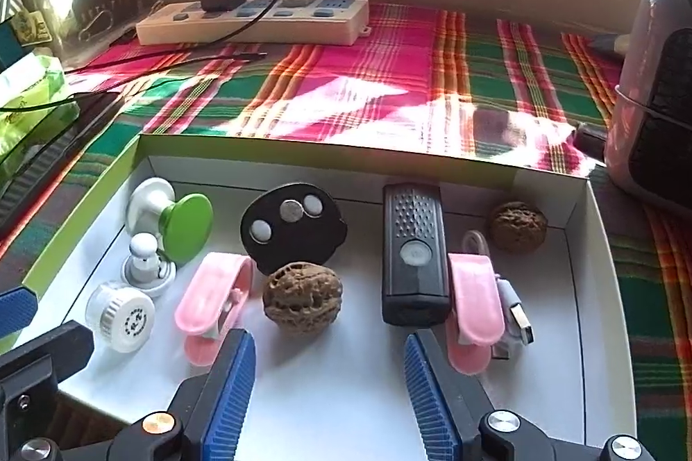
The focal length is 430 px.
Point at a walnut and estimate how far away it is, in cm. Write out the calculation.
Pixel: (303, 292)
Endpoints: (263, 290), (340, 303)
Apparent span = sqrt((340 - 263)^2 + (303 - 290)^2) = 78 px
Physical span ≈ 3.0 cm
Distance from the camera = focal length * physical span / apparent span = 430 * 3.0 / 78 = 16.5 cm
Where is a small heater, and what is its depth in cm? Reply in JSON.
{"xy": [677, 135], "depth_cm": 16.6}
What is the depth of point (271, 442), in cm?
14.3
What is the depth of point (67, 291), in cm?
18.1
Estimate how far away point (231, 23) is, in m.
0.383
